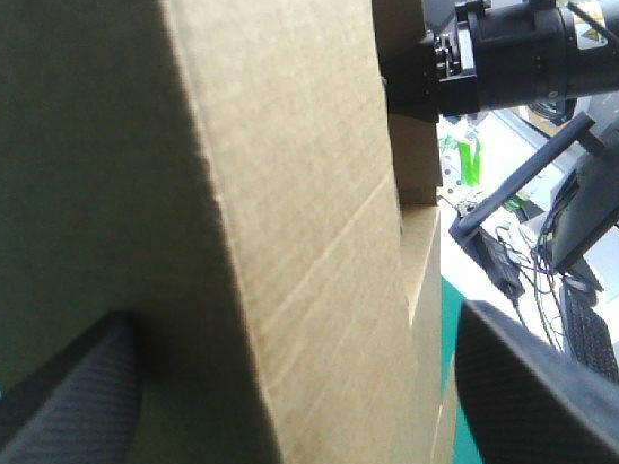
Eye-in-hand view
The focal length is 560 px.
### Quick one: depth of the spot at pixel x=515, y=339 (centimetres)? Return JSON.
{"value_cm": 9.9}

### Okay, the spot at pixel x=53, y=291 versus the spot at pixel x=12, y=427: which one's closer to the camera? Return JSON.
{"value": "spot at pixel x=12, y=427"}

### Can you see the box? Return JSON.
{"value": true}

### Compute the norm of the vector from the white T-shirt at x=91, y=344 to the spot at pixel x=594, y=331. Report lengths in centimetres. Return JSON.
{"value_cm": null}

